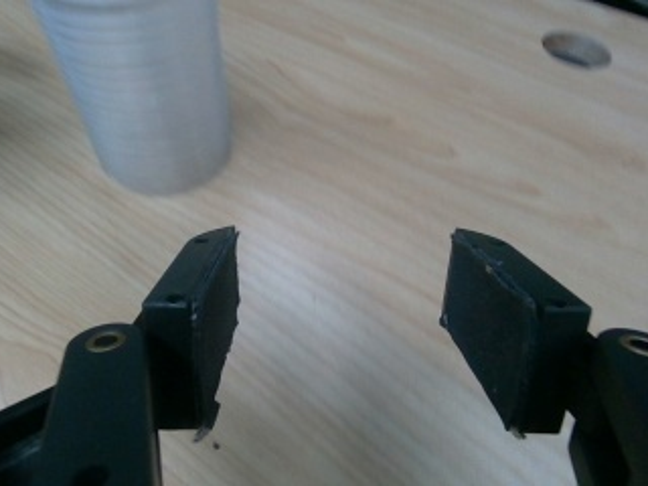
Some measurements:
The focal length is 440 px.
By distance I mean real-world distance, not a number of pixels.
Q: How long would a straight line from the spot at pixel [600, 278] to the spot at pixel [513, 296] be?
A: about 16.7 centimetres
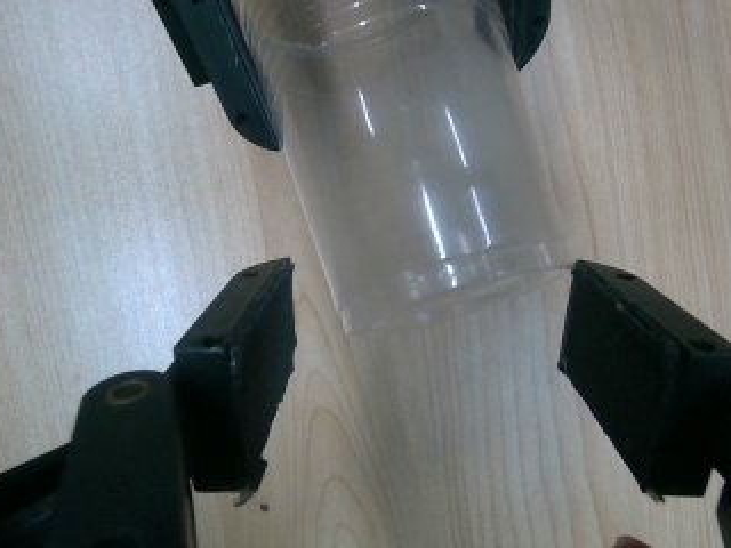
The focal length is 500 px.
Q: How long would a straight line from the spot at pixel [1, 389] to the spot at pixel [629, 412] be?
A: about 20.6 centimetres
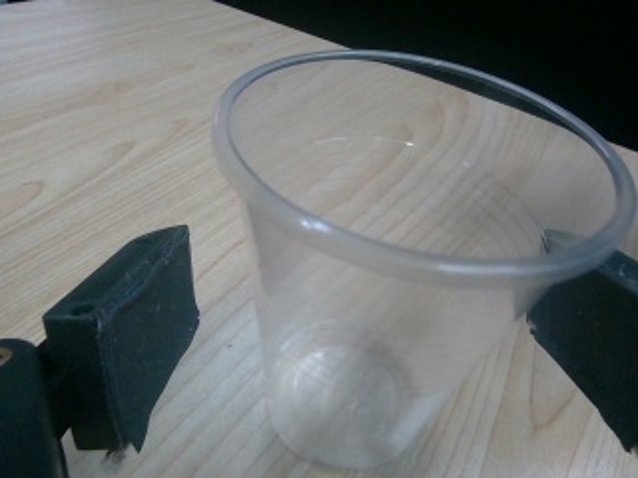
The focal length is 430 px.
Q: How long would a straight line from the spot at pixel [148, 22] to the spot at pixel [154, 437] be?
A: about 35.8 centimetres
